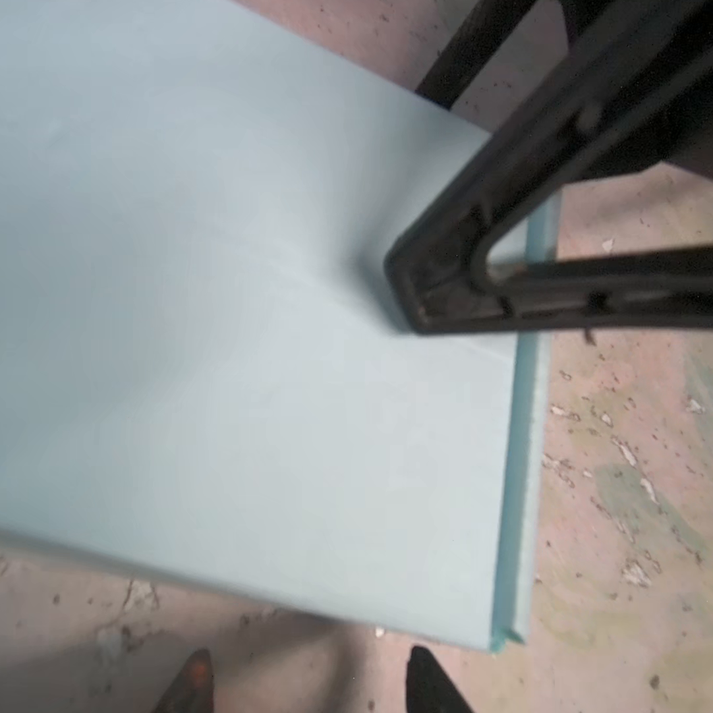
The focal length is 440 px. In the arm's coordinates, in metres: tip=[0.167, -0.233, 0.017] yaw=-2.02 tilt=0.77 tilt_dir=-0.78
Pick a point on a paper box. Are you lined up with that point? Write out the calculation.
Paper box: pixel (101, 287)
Spot straight below the gripper: (287, 656)
Error right in the image ≈ -0.044 m
Error up in the image ≈ 0.065 m
Image right, in the arm's axes = (cos(yaw), sin(yaw)) = (cos(-2.02), sin(-2.02)) = (-0.434, -0.901)
Image up, in the arm's axes = (-sin(yaw), cos(yaw)) = (0.901, -0.434)
Move = error right × image right + error up × image up = -0.044 × (-0.434, -0.901) + 0.065 × (0.901, -0.434) = (0.078, 0.011) m
Goal = tip + move = (0.167, -0.233) + (0.078, 0.011) = (0.245, -0.222) m
Length of the move = √(0.078² + 0.011²) = 0.079 m
Lined up (within 0.02 m)? 0.079 ≥ 0.02, so no
